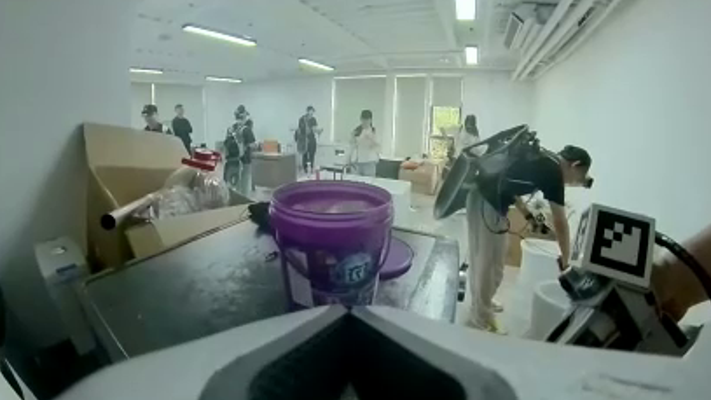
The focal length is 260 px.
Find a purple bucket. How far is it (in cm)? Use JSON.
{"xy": [331, 227], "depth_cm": 27.9}
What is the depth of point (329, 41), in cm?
398.2
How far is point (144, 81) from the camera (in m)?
4.094
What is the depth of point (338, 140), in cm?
434.8
